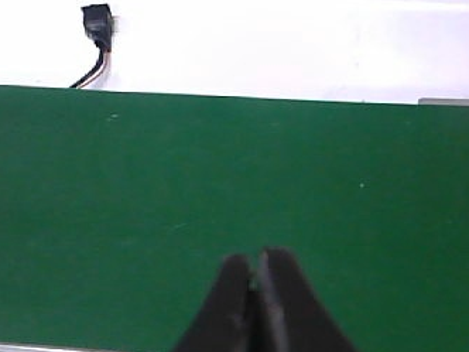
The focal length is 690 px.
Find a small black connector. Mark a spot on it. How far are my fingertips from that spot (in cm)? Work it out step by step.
Where the fingertips would meet: at (270, 307), depth ≈ 11.7 cm
Small black connector: at (98, 16), depth ≈ 51.8 cm
Forward = object depth − fingertip depth = 51.8 − 11.7 = 40.1 cm
Right of the fingertips ≈ -11.8 cm
Down from the fingertips ≈ -10.6 cm
Total distance = √(forward² + right² + down²) = √(40.1² + (-11.8)² + (-10.6)²) = 43.1 cm
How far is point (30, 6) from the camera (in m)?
0.55
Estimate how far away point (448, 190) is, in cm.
34.5
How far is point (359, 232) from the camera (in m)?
0.33
